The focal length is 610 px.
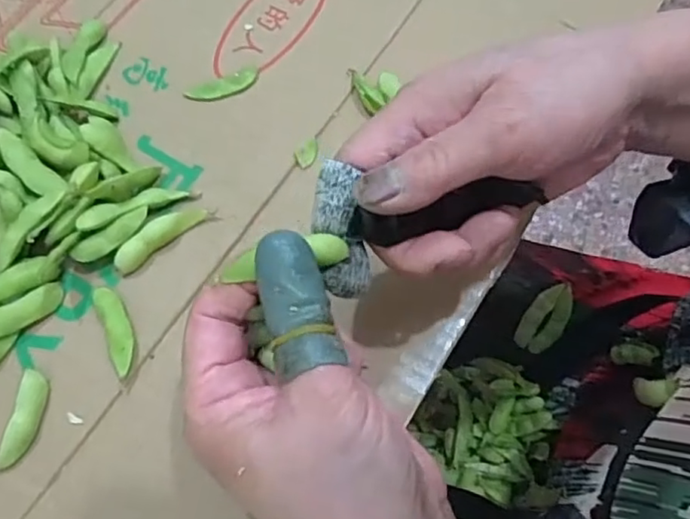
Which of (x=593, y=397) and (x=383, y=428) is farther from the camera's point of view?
(x=593, y=397)

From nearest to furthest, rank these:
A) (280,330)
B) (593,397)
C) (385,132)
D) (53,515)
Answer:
1. (280,330)
2. (385,132)
3. (53,515)
4. (593,397)

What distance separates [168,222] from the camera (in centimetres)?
29.7

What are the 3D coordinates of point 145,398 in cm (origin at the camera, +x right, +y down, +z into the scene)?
(-9.1, 6.3, 27.1)

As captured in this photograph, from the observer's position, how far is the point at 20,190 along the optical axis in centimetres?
28.9

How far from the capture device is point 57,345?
0.281m

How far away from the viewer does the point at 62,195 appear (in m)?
0.281

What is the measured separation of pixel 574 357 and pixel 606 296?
5.4cm

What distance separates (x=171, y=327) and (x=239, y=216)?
0.065 meters

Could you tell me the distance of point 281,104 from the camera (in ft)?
1.091

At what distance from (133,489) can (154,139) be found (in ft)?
0.579

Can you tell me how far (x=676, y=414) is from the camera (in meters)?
0.313

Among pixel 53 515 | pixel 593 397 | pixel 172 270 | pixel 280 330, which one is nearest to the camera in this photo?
pixel 280 330

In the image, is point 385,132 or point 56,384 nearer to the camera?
point 385,132

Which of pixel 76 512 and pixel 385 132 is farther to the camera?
pixel 76 512

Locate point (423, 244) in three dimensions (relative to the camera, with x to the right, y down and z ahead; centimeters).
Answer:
(2.9, -0.5, 22.6)

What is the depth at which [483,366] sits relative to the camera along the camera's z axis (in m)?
0.505

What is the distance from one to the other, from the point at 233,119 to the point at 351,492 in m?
0.215

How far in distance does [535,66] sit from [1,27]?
31.1cm

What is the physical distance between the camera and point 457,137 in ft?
0.683

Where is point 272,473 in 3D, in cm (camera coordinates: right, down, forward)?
(-2.3, 6.7, 18.6)

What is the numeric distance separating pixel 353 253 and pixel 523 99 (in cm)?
7.9

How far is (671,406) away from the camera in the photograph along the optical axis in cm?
31.6
